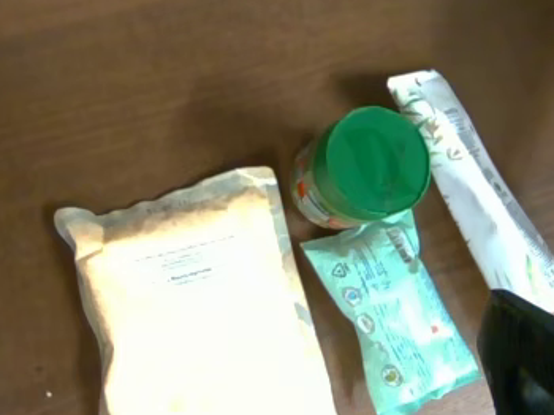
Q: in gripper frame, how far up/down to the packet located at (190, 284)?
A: 152 mm down
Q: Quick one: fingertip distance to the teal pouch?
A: about 277 mm
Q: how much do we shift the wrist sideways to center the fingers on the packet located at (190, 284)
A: 24 mm left
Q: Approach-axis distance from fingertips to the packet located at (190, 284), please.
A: about 181 mm
